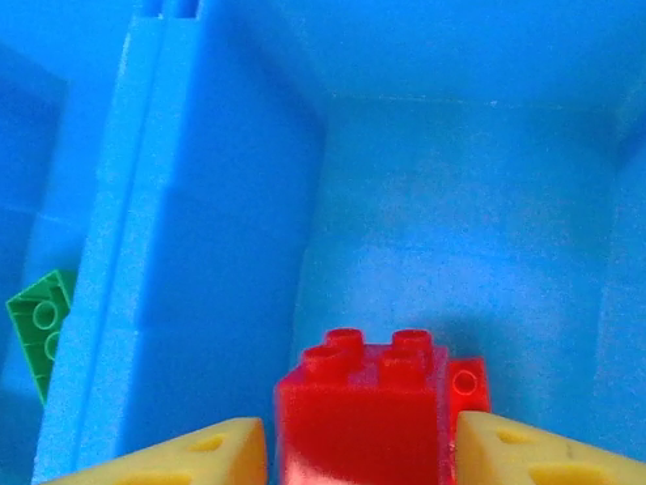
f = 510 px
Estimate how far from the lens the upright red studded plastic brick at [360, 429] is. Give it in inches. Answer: Roughly 3.6 in from the viewpoint.
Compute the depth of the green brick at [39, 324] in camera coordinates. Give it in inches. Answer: Roughly 9.5 in from the viewpoint.
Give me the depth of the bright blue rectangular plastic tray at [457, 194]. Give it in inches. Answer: 8.6 in from the camera.
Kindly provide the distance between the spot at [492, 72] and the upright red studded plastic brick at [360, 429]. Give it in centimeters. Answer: Approximately 15.4 cm.
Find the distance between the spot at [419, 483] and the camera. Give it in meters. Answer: Roughly 0.089 m from the viewpoint.
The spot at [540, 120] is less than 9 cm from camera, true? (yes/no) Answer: no
